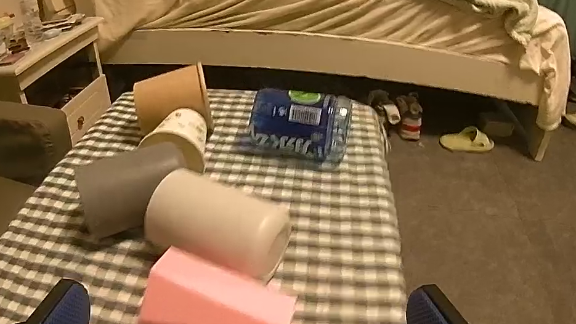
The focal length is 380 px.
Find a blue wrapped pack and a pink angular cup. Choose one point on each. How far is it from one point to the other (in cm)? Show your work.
Blue wrapped pack: at (300, 129), depth ≈ 41.5 cm
Pink angular cup: at (217, 312), depth ≈ 22.8 cm
Difference in the image plane ≈ 15.6 cm
Depth difference = 41.5 - 22.8 = 18.7 cm
Straight-line distance = √(difference in the image plane² + depth difference²) = √(15.6² + 18.7²) = 24.4 cm
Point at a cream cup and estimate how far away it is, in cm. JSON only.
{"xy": [217, 223], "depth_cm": 27.9}
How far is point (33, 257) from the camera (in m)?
0.323
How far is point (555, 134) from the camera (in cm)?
145.2
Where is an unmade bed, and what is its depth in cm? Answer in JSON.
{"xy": [313, 7], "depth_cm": 117.3}
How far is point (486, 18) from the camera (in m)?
1.037
